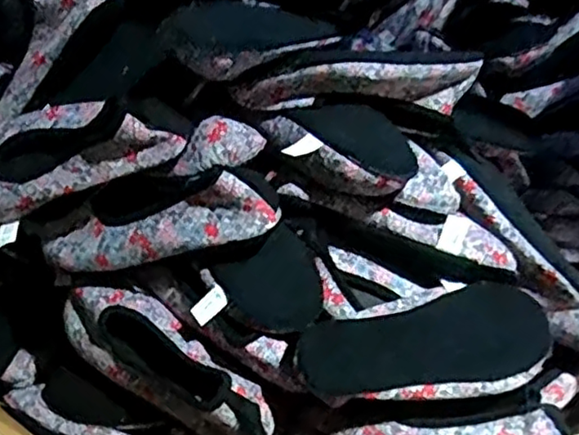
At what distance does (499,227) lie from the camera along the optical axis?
68.7 centimetres

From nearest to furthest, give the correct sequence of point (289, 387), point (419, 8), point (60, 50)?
point (289, 387), point (60, 50), point (419, 8)

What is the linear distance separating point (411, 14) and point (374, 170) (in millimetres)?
420

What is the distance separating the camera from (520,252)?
0.67 m

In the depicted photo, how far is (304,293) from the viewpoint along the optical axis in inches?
23.40

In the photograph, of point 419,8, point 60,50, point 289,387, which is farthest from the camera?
point 419,8

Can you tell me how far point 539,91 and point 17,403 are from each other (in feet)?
2.53

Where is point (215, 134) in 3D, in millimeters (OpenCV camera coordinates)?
(-70, -78, 601)

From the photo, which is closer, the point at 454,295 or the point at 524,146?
the point at 454,295

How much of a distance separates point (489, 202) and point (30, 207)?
18.34 inches

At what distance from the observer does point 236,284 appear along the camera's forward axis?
1.965 feet

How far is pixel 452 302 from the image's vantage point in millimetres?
623

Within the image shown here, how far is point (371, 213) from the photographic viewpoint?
62.7cm

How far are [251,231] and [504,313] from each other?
10.32 inches

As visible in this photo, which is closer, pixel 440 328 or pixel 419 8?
pixel 440 328

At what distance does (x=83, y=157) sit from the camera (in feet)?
1.88

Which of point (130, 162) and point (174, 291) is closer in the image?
point (130, 162)

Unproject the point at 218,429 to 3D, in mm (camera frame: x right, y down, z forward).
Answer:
(-62, 185, 561)

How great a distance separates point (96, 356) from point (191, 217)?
175 mm

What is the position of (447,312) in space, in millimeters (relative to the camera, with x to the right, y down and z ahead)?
(148, 89, 614)

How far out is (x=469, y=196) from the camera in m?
0.70

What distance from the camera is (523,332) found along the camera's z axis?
63.1cm
